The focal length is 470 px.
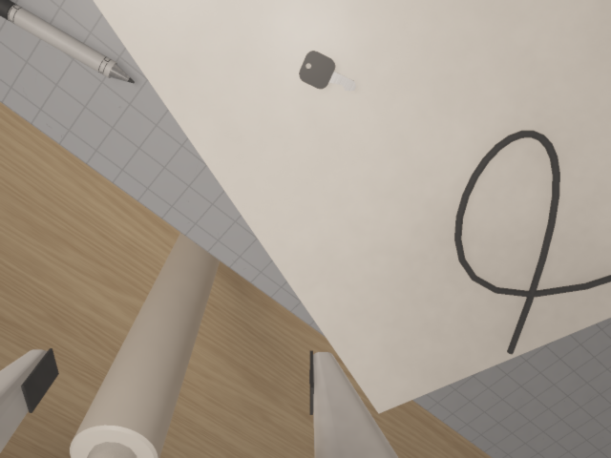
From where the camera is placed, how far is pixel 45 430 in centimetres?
136.1

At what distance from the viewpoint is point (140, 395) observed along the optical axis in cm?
50.6

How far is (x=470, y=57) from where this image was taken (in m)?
0.336

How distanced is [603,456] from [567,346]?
0.176 m

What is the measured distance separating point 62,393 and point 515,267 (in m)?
1.310

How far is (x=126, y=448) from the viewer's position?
1.544 ft

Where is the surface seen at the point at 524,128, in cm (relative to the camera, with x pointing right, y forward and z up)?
(16.9, 35.9, 7.8)

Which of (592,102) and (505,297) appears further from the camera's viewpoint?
(505,297)

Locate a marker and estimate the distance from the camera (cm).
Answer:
(61, 40), 31.8 cm

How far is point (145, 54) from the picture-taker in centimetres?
33.2

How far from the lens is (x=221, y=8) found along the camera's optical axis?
32.0 centimetres

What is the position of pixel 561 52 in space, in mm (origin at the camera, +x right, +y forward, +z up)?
(185, 336, 127)

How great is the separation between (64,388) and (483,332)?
4.080 ft

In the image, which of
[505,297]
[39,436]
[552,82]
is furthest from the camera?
[39,436]

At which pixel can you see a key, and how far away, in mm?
(323, 72), 336 mm

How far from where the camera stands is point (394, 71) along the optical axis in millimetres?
340

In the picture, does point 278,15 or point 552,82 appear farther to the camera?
point 552,82

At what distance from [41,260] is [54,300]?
11.3 centimetres

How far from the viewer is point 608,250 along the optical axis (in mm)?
407
